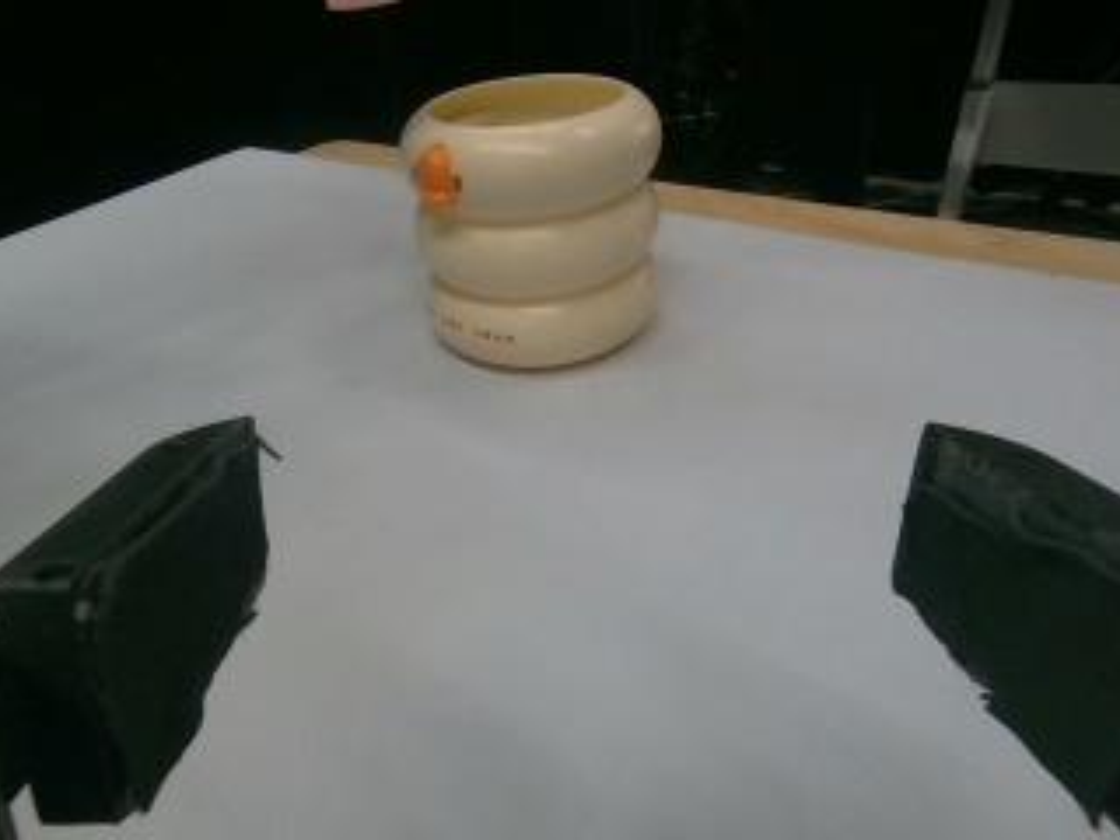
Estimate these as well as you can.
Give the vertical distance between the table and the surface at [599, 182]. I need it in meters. 0.076m.
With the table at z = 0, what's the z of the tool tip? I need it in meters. 0.099m.
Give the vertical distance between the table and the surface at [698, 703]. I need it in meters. 0.000m.
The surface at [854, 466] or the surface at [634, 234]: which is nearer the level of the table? The surface at [854, 466].
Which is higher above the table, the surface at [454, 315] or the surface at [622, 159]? The surface at [622, 159].
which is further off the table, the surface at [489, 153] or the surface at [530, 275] The surface at [489, 153].
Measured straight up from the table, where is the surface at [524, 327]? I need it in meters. 0.024m.
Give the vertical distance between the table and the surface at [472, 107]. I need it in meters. 0.091m.
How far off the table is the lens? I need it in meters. 0.170m.
